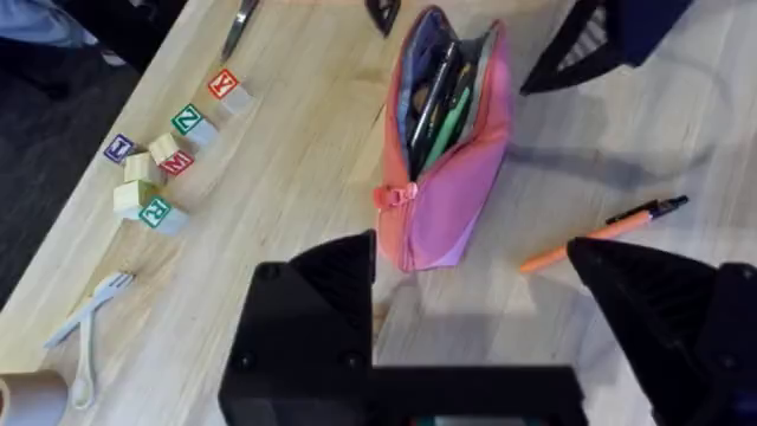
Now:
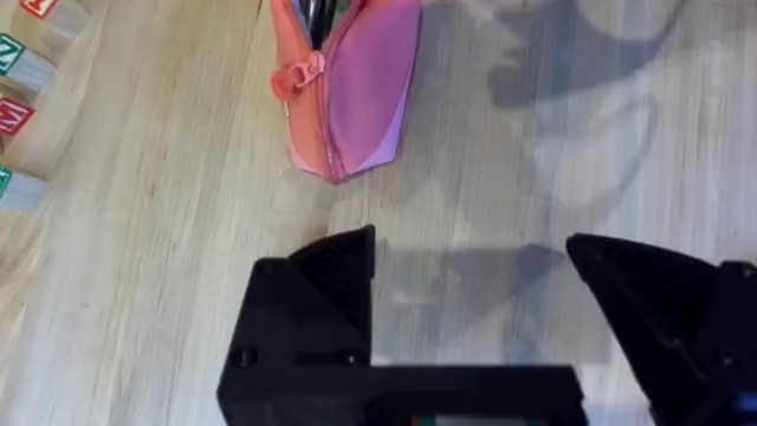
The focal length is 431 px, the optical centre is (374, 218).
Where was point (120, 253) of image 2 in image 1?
[228, 285]
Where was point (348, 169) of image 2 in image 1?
[417, 266]
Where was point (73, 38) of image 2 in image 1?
[235, 113]
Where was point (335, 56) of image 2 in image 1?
[426, 187]
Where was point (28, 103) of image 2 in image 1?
[192, 155]
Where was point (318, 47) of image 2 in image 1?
[414, 179]
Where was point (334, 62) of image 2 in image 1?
[424, 191]
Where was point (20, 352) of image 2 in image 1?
[139, 341]
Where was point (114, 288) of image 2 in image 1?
[217, 311]
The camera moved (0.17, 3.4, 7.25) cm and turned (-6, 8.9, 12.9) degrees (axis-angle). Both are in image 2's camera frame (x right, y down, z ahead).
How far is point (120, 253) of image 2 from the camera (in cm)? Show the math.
In image 1: (228, 285)
Lens distortion: small
Corrected for the turn = (228, 285) rotated by (6, -8.9, -12.9) degrees = (167, 283)
Disparity in x = 167 - 120 = 47 px
Pixels from centre = 167 - 374 = -207 px
Depth = (focal length * move right - pixels from centre * move ahead) / disparity = (431 * 0.17 - (-207) * 7.25) / 47 = (73.27 - (-1500.75)) / 47 = 1574.02 / 47 = 33.5 cm
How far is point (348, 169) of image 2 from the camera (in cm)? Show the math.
In image 1: (417, 266)
Lens distortion: small
Corrected for the turn = (417, 266) rotated by (6, -8.9, -12.9) degrees = (355, 218)
Disparity in y = 218 - 169 = 49 px
Pixels from centre = 218 - 218 = 0 px
Depth = (focal length * move down - pixels from centre * move ahead) / disparity = (431 * 3.4 - 0 * 7.25) / 49 = (1465.4 - 0) / 49 = 1465.4 / 49 = 29.9 cm
